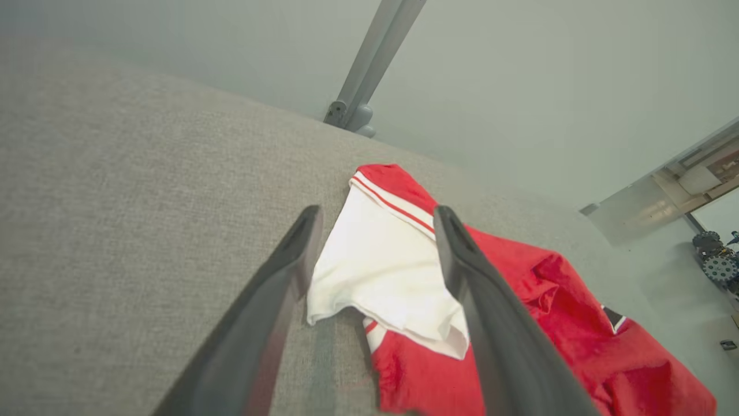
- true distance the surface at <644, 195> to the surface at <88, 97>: 382.5 centimeters
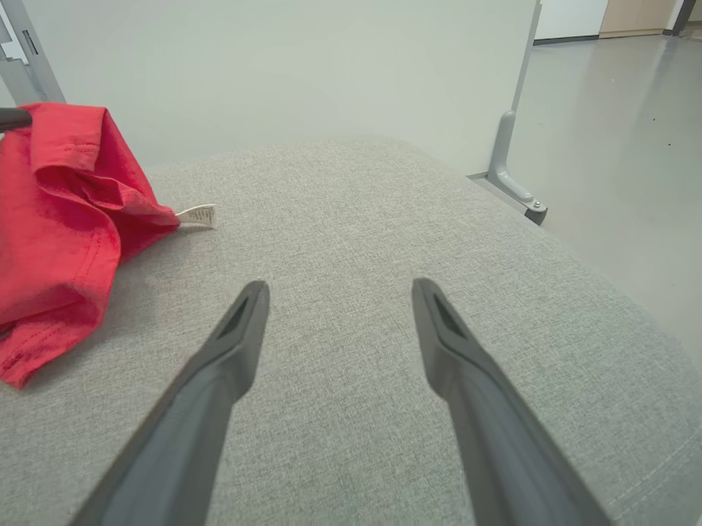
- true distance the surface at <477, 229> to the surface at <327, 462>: 22.4 centimeters
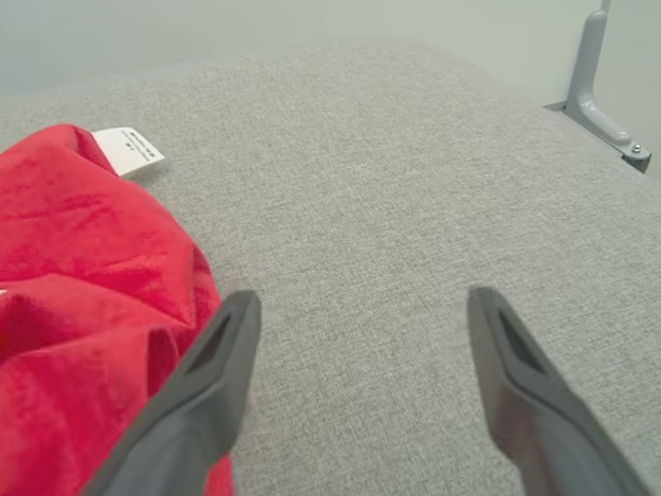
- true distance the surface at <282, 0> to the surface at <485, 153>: 53.4 centimeters
